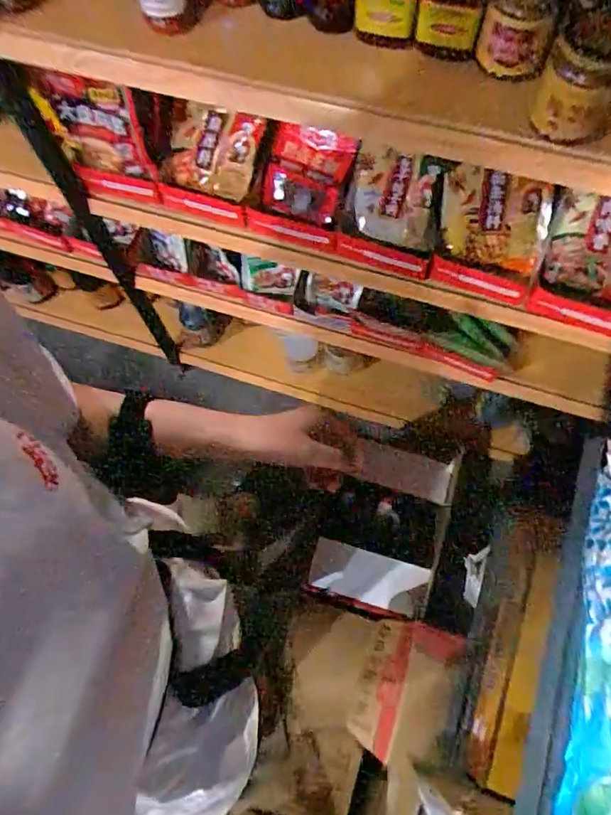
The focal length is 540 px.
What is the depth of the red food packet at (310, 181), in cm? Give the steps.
Endpoints: (321, 129), (296, 220)
True span ≈ 15.1 cm
Span in the image = √((321 − 296)² + (220 − 129)²) = 94 px
Distance = focal length × true span / span in the image = 540 × 15.1 / 94 = 86.7 cm
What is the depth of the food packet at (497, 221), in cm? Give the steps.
Endpoints: (441, 207), (548, 230)
True span ≈ 16.5 cm
Span in the image = √((548 − 441)² + (230 − 207)²) = 109 px
Distance = focal length × true span / span in the image = 540 × 16.5 / 109 = 81.7 cm
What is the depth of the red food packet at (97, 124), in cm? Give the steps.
Endpoints: (28, 70), (152, 179)
True span ≈ 25.8 cm
Span in the image = √((152 − 28)² + (179 − 70)²) = 165 px
Distance = focal length × true span / span in the image = 540 × 25.8 / 165 = 84.4 cm
